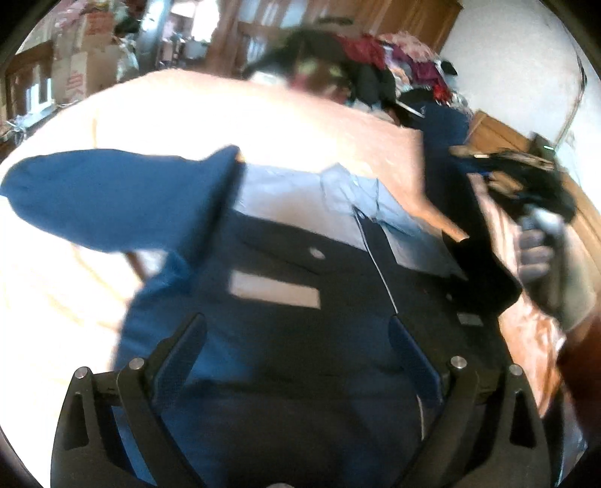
**Question:** Along the viewing direction, how far away is the navy work shirt @ (338, 338) (m)? Don't guess: give 'NOT_FOUND' if it isn't shown.
**Answer:** roughly 0.186 m

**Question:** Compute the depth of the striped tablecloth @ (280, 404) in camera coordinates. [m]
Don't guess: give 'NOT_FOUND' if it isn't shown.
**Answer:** NOT_FOUND

**Question:** Give the pixel coordinates of the orange bed. Don't guess: give 'NOT_FOUND' if it isn't shown.
**Answer:** (263, 124)

